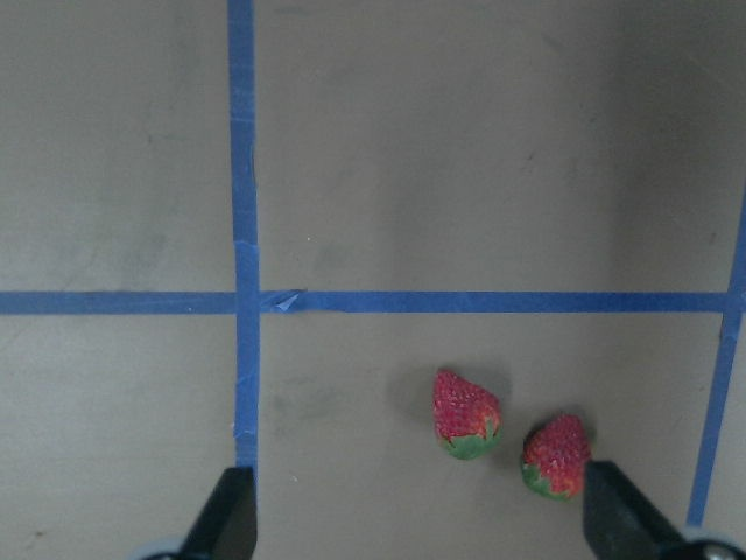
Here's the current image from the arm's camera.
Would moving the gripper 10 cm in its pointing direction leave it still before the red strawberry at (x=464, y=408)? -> No
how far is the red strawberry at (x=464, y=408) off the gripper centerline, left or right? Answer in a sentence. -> It's 2.5 cm right.
